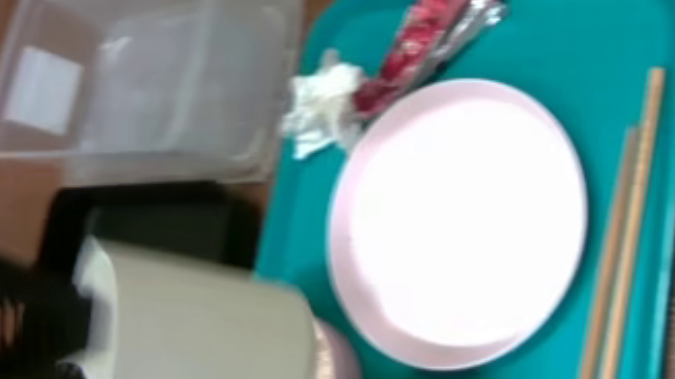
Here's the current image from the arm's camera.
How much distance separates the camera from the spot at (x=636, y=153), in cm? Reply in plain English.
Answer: The distance between the lens and the spot at (x=636, y=153) is 37.0 cm.
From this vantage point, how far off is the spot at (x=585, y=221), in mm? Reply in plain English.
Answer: The z-distance from the camera to the spot at (x=585, y=221) is 368 mm.
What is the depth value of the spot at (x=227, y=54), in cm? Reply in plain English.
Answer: In camera coordinates, the spot at (x=227, y=54) has a depth of 52.4 cm.
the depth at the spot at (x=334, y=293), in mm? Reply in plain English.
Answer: The distance from the camera to the spot at (x=334, y=293) is 490 mm.
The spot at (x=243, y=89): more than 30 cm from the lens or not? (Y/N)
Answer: Y
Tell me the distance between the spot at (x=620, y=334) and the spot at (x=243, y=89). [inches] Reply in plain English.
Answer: The spot at (x=243, y=89) lies at a distance from the spot at (x=620, y=334) of about 13.3 in.
